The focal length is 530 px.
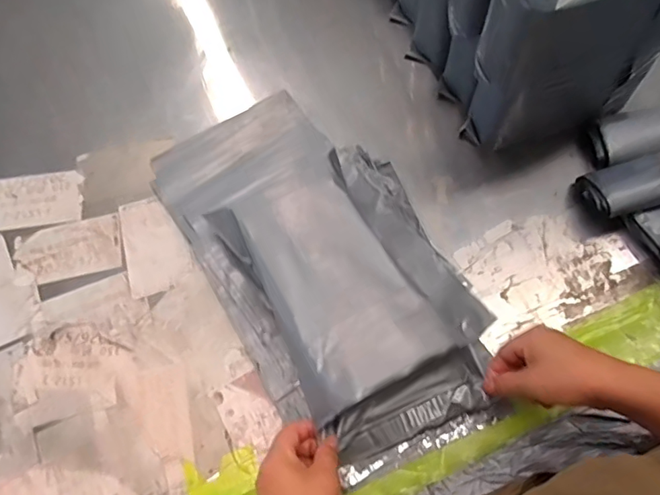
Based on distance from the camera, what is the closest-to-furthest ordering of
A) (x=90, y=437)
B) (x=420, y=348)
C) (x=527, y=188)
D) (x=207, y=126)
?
(x=420, y=348), (x=90, y=437), (x=527, y=188), (x=207, y=126)

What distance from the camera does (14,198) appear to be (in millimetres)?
660

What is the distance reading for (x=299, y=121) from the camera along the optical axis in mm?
678

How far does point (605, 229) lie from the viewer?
1.950 feet

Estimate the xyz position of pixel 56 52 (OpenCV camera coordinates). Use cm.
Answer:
(-36.2, -26.0, 72.9)

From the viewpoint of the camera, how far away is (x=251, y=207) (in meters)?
0.547

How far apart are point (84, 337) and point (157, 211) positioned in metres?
0.164

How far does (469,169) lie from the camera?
63.9 cm

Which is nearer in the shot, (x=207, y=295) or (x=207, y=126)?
(x=207, y=295)

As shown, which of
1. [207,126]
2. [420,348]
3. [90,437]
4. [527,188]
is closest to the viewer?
[420,348]

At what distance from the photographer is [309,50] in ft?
2.429

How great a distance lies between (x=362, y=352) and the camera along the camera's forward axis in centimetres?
47.2

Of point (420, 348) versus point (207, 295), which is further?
point (207, 295)

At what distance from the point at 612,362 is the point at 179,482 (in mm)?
412

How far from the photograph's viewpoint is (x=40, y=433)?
542 mm

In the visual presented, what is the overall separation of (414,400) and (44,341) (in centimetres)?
40.2

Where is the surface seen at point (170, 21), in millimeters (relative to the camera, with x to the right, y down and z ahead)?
(-218, -311, 749)

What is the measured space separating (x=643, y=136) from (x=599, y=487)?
1.596 ft

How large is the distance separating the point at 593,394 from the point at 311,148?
40.3 centimetres

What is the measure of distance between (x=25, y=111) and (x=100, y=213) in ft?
0.614

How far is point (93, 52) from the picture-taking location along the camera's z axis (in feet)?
2.391

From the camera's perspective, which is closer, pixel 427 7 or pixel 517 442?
pixel 517 442

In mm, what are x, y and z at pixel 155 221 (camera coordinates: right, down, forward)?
(-206, -30, 637)
